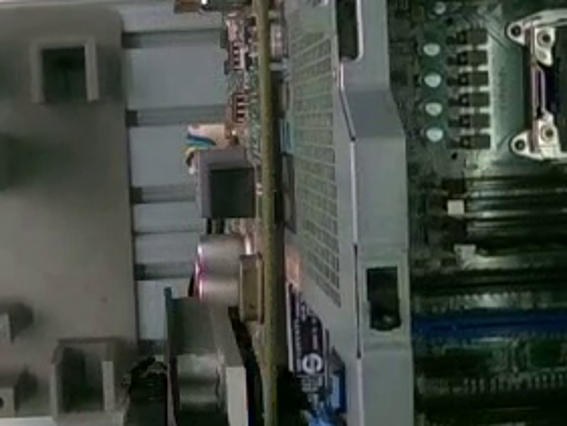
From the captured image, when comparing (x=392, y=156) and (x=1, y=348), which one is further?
(x=1, y=348)

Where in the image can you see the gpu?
(265, 132)

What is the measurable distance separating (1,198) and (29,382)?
95mm

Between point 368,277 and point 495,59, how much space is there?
19.5 cm

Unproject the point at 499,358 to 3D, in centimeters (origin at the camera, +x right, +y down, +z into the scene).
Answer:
(10.6, 7.2, 42.0)

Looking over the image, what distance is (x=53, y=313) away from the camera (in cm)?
40.0

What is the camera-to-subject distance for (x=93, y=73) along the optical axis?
35.2cm

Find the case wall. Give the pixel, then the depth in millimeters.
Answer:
[342, 174], 259 millimeters

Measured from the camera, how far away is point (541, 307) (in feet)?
1.373

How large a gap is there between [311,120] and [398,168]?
0.069 m

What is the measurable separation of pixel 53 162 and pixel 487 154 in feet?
0.710

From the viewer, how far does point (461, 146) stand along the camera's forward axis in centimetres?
40.4

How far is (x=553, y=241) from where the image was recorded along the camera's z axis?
415 mm

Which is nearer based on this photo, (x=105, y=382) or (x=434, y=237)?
(x=105, y=382)

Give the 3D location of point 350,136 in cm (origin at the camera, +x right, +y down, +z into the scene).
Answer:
(2.0, -2.4, 24.7)

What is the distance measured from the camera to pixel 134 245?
40.8 cm

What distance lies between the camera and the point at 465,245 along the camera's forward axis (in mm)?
395

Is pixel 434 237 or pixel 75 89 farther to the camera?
pixel 434 237

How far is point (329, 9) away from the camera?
0.842 feet
